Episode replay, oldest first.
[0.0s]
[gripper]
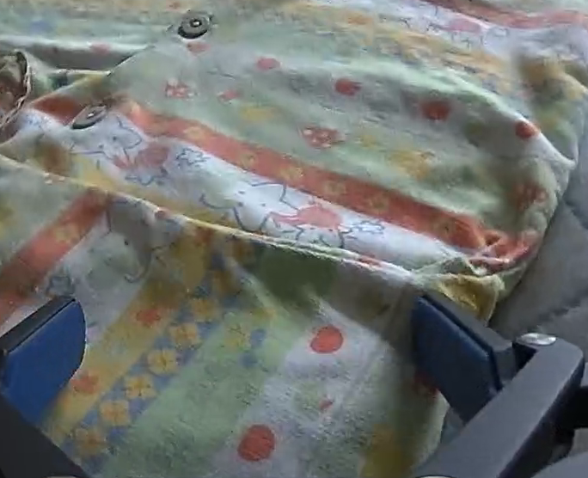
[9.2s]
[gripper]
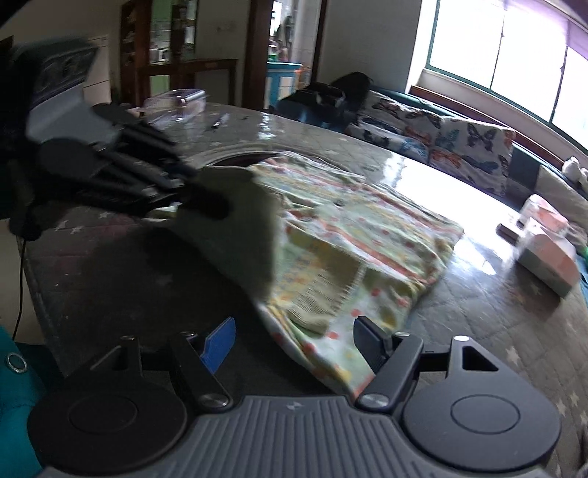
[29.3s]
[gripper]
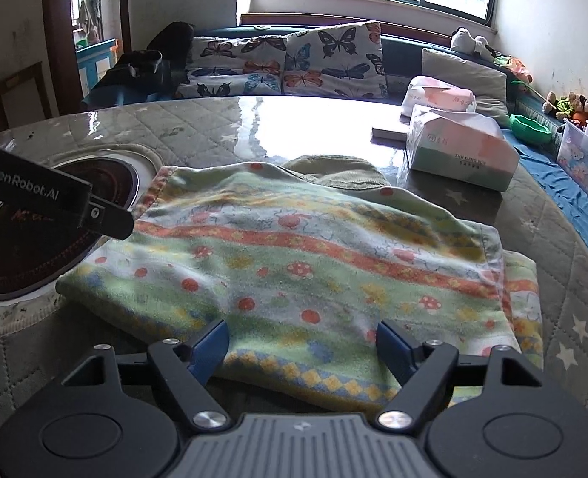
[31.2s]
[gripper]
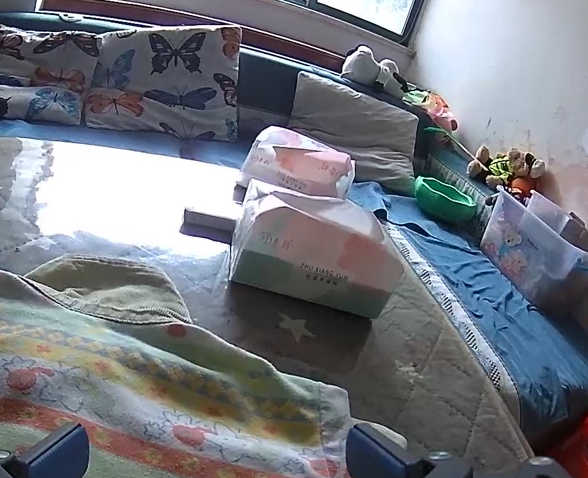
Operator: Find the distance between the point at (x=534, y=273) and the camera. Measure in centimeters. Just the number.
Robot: 141.8
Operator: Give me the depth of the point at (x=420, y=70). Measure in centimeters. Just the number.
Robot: 269.6
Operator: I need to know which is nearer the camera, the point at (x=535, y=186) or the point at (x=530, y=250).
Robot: point at (x=530, y=250)
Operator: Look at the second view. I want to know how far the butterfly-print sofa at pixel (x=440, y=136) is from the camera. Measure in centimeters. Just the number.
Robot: 152.6
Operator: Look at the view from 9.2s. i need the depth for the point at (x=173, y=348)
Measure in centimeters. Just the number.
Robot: 7.8
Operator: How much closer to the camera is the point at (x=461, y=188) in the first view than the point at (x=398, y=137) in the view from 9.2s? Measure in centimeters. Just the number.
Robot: 138.9
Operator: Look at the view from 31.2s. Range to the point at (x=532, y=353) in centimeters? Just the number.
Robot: 110.8
